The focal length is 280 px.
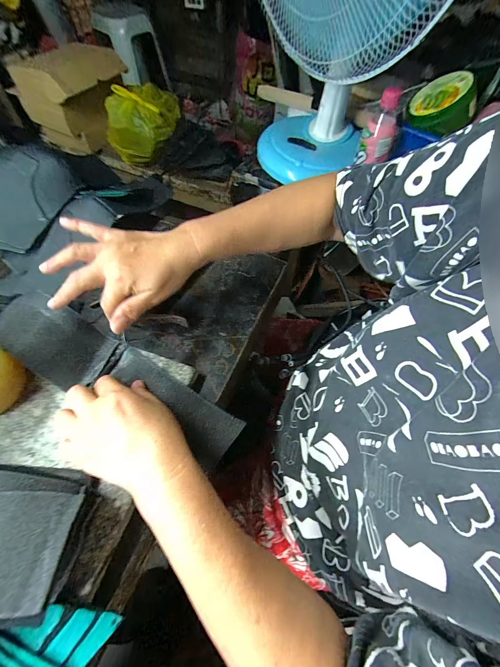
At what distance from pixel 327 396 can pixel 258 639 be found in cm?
20.5

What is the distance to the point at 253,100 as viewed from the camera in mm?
1653

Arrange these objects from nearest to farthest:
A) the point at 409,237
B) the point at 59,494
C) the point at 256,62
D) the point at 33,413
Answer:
the point at 59,494
the point at 409,237
the point at 33,413
the point at 256,62

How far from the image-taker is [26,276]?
1.319 feet

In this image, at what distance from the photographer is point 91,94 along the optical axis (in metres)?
0.867

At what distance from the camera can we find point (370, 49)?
466 millimetres

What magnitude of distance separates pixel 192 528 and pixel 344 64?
28.04 inches

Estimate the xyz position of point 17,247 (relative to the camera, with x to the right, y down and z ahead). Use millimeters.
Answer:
(-347, -128, 411)

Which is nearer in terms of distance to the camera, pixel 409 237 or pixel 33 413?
pixel 409 237

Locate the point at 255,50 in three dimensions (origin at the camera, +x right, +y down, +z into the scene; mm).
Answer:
(27, -1482, 1444)

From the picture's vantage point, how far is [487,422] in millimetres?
166

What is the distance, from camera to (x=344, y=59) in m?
0.471

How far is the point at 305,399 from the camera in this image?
394 millimetres

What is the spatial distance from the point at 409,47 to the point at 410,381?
50.8cm

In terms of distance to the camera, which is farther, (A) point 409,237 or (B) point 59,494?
(A) point 409,237

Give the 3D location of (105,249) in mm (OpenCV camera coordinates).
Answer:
(-150, -87, 285)

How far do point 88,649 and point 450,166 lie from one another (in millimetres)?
470

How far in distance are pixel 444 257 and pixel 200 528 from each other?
28.1 cm

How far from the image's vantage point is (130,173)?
109.2 centimetres

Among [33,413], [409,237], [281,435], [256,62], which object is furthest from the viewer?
[256,62]

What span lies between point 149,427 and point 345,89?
2.212 ft

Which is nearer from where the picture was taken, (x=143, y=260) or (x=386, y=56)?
(x=143, y=260)

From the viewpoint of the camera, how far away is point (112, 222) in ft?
1.379
